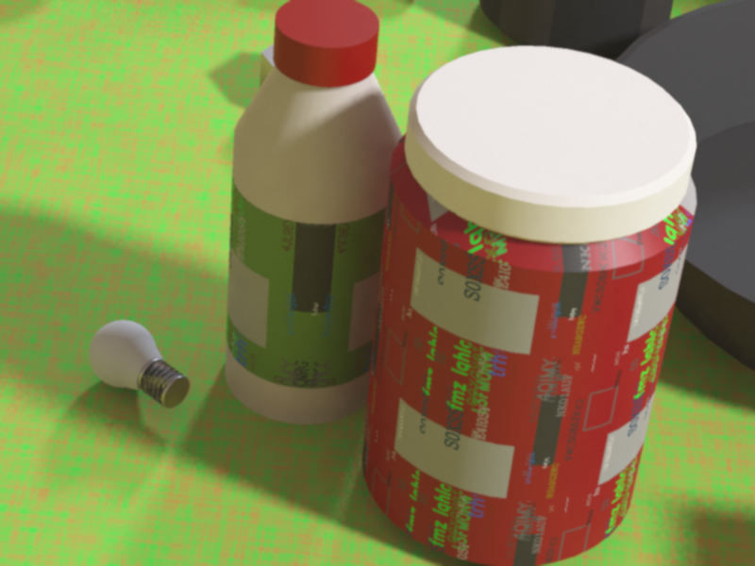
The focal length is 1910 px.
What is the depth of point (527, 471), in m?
0.53
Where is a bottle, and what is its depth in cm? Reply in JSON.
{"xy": [310, 218], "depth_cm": 55.5}
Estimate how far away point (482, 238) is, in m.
0.49
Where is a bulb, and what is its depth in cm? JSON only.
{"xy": [136, 363], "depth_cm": 59.6}
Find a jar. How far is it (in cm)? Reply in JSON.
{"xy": [525, 302], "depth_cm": 49.4}
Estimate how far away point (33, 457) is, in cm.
58.3
